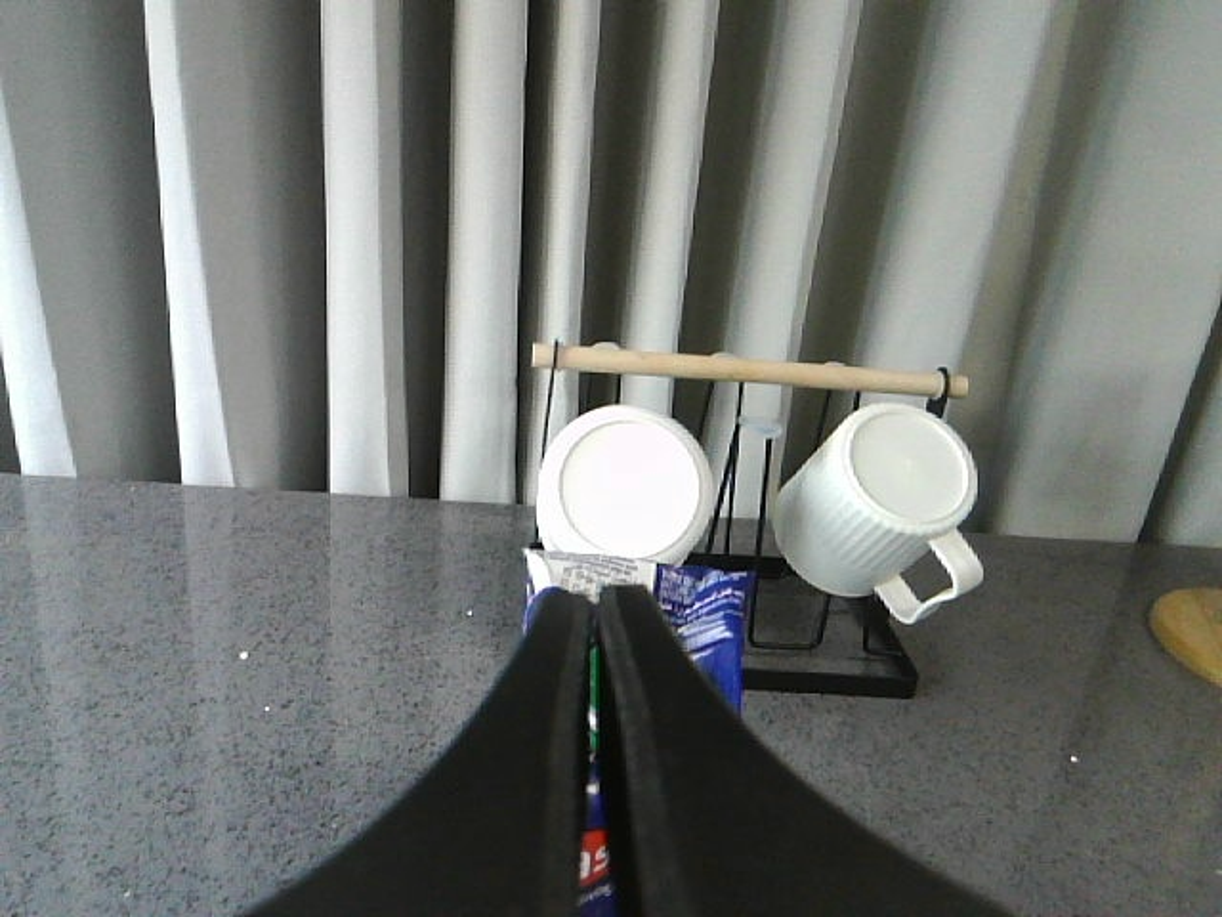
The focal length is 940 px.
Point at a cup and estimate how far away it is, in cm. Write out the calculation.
Position in the image: (881, 497)
Endpoints: (821, 447), (965, 591)
Apparent size = √((965 − 821)² + (591 − 447)²) = 204 px
Physical size ≈ 9.7 cm
Distance = focal length × physical size / apparent size = 940 × 9.7 / 204 = 44.7 cm
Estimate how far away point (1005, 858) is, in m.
0.443
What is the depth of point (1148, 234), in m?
0.648
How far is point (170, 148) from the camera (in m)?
0.601
